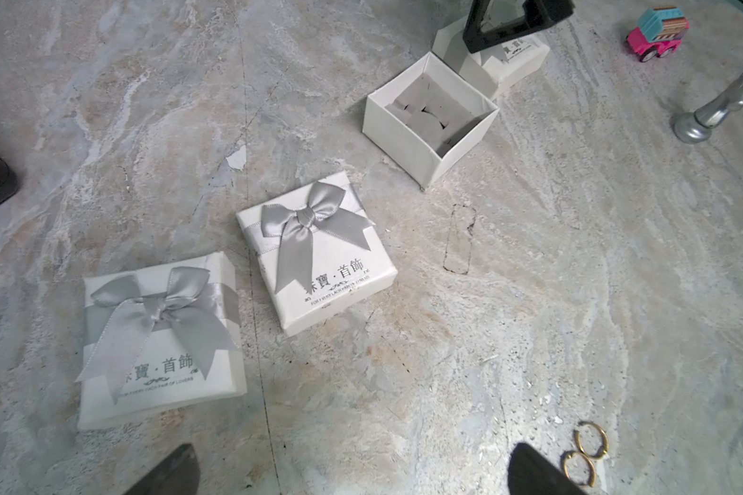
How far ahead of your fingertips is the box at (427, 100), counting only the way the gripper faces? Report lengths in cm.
23.1cm

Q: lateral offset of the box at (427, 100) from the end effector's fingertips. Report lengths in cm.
right 6.1cm

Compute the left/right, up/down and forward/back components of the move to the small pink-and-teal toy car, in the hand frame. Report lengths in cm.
right 28.8cm, up 14.6cm, forward 29.7cm

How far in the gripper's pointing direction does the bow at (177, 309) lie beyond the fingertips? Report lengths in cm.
7.8cm

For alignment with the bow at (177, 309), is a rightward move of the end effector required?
no

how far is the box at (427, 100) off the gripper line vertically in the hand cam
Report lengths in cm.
up 8.8cm

